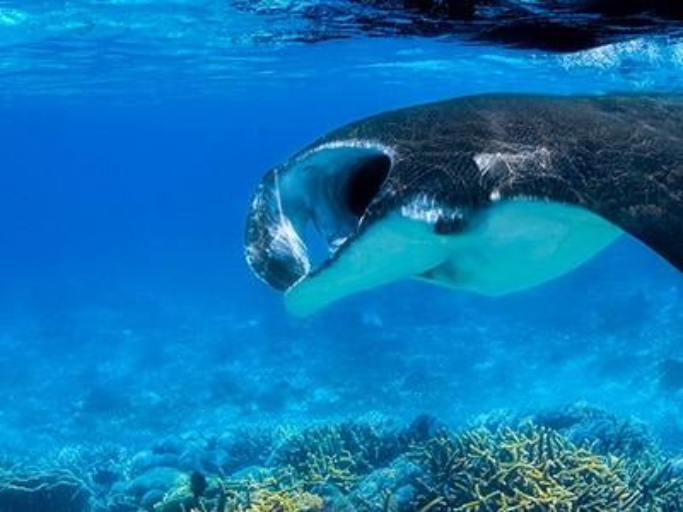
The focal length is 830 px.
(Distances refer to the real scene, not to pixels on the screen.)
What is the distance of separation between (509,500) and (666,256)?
4.31 meters

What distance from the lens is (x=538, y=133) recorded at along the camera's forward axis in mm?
3174

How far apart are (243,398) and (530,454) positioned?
566 inches

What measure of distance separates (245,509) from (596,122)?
4.76 metres

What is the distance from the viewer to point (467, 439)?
784cm

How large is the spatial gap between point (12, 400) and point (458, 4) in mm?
18986

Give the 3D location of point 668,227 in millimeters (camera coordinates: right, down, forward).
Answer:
(1006, -86, 2495)

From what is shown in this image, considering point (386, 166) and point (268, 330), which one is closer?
point (386, 166)

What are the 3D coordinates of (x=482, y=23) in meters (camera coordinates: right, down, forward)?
(1.87, -3.08, 10.87)

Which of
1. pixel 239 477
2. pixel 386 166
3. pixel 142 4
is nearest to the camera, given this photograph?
pixel 386 166

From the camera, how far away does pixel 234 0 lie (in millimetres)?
15506

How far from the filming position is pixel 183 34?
2158cm

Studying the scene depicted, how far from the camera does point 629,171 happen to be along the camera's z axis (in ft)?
9.06

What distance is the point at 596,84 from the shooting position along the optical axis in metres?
24.1

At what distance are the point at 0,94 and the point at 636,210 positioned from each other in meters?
39.0

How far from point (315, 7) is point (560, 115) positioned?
8321mm

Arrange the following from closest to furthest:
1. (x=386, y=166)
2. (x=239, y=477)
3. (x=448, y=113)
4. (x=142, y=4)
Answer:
(x=448, y=113), (x=386, y=166), (x=239, y=477), (x=142, y=4)

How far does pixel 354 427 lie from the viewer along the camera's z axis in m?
9.69

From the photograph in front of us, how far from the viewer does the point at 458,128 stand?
342cm

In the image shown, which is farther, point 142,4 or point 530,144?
point 142,4

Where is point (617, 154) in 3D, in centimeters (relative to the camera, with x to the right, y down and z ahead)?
(99, -36, 293)

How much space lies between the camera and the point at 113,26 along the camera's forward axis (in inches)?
815

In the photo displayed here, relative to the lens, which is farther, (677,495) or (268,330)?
(268,330)
